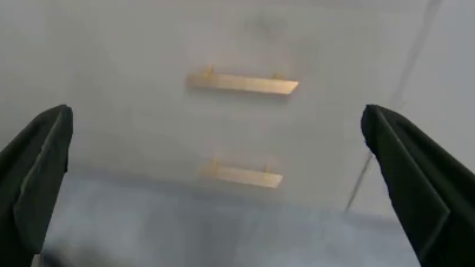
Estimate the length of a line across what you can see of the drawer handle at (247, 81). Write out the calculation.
Physical size ≈ 14.5 cm
Opposite edges: (189, 75), (294, 87)
Apparent size = √((294 - 189)² + (87 - 75)²) = 106 px
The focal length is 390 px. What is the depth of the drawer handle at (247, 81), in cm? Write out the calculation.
Depth = focal length × physical size / apparent size = 390 × 14.5 / 106 = 53.3 cm
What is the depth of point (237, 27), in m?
0.468
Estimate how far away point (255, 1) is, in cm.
43.7
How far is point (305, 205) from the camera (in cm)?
71.3
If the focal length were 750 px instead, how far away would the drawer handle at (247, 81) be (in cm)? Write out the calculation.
Depth = focal length × physical size / apparent size = 750 × 14.5 / 106 = 102.6 cm
